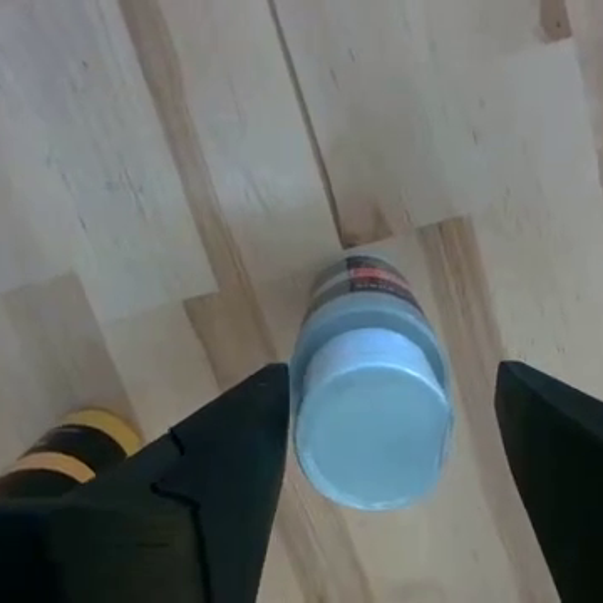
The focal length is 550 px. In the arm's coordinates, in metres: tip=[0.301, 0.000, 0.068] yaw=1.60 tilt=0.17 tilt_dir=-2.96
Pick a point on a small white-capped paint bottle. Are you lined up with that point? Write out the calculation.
Small white-capped paint bottle: at (371, 397)
Spot straight below the gripper: (406, 390)
Gap right in the image: about -0.008 m
Gap up in the image: about 0.007 m
Image right, in the arm's axes = (cos(yaw), sin(yaw)) = (cos(1.60), sin(1.60)) = (-0.029, 1.000)
Image up, in the arm's axes = (-sin(yaw), cos(yaw)) = (-1.000, -0.029)
Move = gap right * image right + gap up * image up = -0.008 * (-0.029, 1.000) + 0.007 * (-1.000, -0.029) = (-0.007, -0.008) m
New position = tip + move = (0.301, 0.000) + (-0.007, -0.008) = (0.294, -0.008) m
Distance to move = sqrt((-0.007)^2 + (-0.008)^2) = 0.011 m
Lined up (within 0.02 m)? 0.011 < 0.02, so yes
